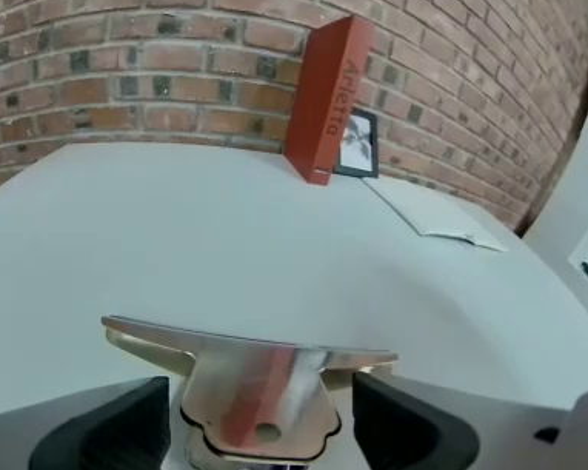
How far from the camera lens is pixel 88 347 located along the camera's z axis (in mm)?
89

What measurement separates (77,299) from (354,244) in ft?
0.83

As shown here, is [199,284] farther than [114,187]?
No

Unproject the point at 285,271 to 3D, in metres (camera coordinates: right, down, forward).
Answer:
(-0.007, 0.030, 0.187)

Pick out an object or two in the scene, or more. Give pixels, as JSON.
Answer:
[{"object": "clip", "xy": [237, 350]}]

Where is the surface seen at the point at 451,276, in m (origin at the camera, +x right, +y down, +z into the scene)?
(0.194, 0.045, 0.256)

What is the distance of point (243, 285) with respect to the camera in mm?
163

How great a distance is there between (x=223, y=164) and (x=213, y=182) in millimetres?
87

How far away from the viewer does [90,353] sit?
0.284 ft

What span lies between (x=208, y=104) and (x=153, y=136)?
0.425 feet

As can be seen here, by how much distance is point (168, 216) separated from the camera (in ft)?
0.70

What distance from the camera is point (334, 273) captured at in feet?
0.66

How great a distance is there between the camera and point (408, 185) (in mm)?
550

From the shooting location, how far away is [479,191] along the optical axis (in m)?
0.75

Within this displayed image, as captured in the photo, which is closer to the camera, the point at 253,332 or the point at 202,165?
the point at 253,332

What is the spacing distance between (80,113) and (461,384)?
0.68 m

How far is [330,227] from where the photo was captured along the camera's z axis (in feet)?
0.89

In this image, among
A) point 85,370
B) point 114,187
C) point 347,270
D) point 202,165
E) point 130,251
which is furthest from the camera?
point 202,165
